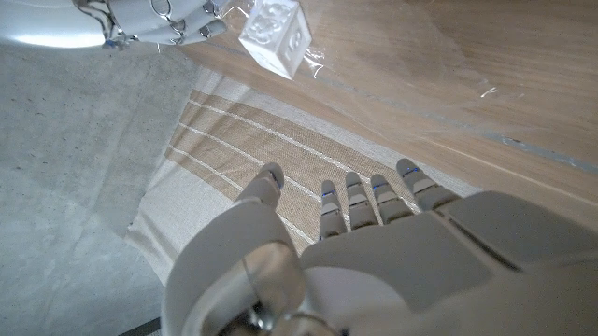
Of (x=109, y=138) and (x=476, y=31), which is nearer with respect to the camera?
(x=476, y=31)

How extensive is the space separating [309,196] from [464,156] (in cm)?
36.4

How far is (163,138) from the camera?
3.221 ft

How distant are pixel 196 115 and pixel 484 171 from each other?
0.966m

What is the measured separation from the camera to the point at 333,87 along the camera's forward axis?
1.216 feet

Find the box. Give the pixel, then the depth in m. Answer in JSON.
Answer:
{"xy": [272, 38], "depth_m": 0.212}

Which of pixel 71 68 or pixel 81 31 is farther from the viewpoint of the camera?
pixel 71 68

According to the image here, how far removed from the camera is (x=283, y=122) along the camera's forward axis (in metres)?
0.673

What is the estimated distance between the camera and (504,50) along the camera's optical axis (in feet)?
0.478

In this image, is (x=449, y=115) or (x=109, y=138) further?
(x=109, y=138)

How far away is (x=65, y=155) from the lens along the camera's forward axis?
778 millimetres

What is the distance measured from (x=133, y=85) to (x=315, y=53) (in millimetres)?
895

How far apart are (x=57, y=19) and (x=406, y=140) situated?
460mm

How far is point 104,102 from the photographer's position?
79.9 cm

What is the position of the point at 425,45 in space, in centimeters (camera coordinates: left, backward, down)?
(-11.0, -18.0, -10.6)

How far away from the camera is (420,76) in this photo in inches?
8.62

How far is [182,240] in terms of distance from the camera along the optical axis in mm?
801

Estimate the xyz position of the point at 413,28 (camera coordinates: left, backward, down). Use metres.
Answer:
(-0.094, -0.172, -0.114)
